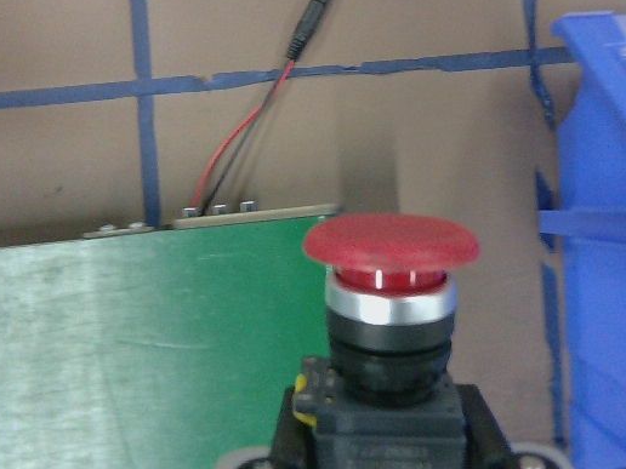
What's the camera depth reading for pixel (613, 219)?
=> 24.8 cm.
Which is nearer in depth, pixel (398, 436) or pixel (214, 447)?
=> Pixel (398, 436).
Depth of pixel (279, 435) from the viewer?
=> 12.7 cm.
Find the depth of pixel (152, 91).
=> 34.4 cm.
How far away does pixel (403, 58) sit from the point where this was shot?
=> 33.9 cm.
